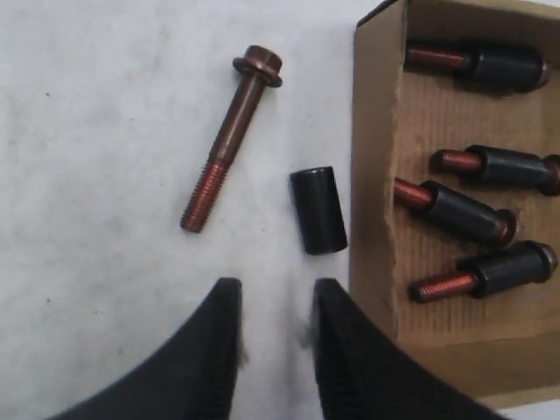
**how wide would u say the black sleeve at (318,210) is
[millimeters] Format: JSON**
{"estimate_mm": 17}

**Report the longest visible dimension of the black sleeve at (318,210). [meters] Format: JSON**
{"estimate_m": 0.033}

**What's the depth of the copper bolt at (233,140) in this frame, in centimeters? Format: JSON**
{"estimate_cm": 15.7}

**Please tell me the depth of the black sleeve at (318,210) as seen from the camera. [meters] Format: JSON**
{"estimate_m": 0.163}

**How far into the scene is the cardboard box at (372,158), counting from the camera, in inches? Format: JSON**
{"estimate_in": 6.5}

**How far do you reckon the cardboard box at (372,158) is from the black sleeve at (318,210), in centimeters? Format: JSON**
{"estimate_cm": 2.9}

